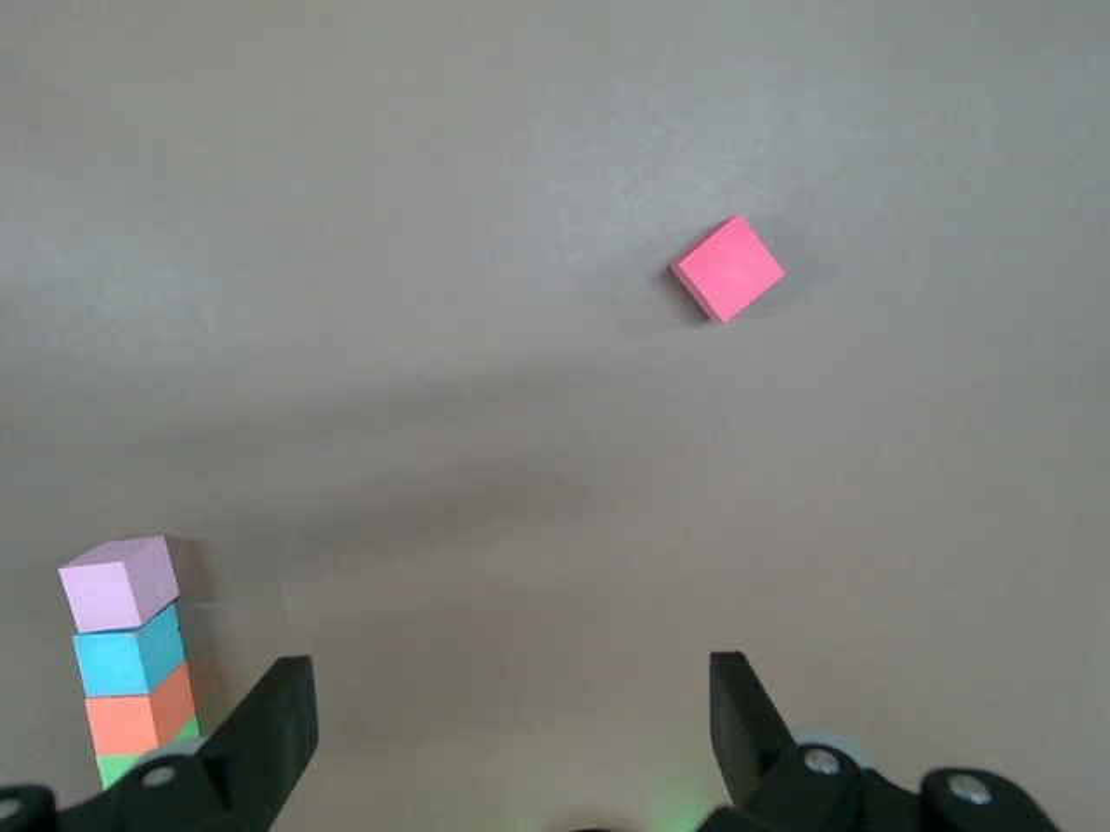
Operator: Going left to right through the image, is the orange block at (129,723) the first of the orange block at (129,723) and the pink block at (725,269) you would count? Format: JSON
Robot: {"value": "yes"}
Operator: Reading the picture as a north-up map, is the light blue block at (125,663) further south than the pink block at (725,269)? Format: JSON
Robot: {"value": "yes"}
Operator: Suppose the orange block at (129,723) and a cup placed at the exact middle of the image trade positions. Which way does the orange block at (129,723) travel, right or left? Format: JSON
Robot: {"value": "right"}
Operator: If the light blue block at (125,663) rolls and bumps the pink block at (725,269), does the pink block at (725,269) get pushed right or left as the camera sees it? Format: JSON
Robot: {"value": "right"}
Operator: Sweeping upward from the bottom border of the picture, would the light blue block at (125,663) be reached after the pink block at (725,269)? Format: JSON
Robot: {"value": "no"}
